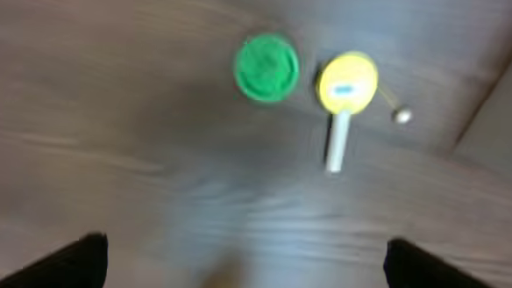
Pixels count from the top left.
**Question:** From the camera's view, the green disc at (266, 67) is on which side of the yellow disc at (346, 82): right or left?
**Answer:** left

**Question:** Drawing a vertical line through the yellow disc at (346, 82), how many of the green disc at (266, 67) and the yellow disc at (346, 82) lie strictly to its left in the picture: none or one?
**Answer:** one

